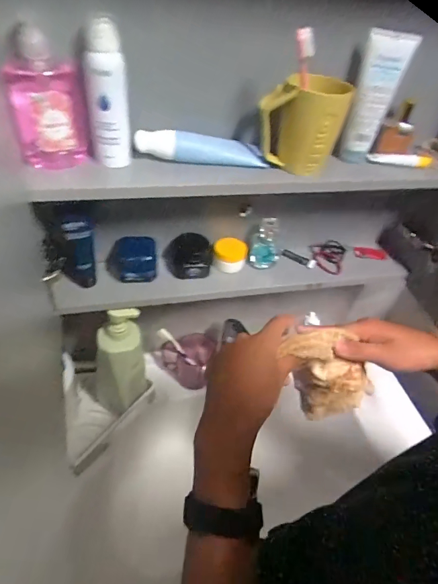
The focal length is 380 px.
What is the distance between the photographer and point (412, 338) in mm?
448

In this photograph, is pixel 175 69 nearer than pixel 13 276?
Yes

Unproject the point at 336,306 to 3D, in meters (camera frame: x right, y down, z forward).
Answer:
(0.301, 0.037, 0.970)

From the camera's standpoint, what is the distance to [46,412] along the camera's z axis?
69.7cm

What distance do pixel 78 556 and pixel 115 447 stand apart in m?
0.186

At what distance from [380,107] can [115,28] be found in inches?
13.72

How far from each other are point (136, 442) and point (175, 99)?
0.638 m

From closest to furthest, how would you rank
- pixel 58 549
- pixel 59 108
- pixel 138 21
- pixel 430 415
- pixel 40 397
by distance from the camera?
pixel 138 21 → pixel 59 108 → pixel 58 549 → pixel 40 397 → pixel 430 415

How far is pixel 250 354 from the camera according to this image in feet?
1.319

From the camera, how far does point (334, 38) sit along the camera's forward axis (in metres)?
0.437

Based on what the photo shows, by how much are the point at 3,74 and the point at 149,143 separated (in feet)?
0.554

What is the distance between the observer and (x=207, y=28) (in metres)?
0.344

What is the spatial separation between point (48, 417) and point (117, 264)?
334mm

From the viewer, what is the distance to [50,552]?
59.1 cm

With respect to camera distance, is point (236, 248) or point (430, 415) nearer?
point (236, 248)

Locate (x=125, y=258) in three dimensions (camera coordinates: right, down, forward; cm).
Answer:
(-14.7, -5.3, 59.6)

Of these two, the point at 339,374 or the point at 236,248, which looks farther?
the point at 236,248

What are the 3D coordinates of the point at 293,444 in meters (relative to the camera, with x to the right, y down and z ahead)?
(0.172, 0.349, 0.867)

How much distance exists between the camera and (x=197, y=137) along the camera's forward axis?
0.504 metres

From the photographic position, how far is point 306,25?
1.263ft

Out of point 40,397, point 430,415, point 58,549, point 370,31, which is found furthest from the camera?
point 430,415

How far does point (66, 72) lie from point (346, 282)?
0.539 metres

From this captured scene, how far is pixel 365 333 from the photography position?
448mm
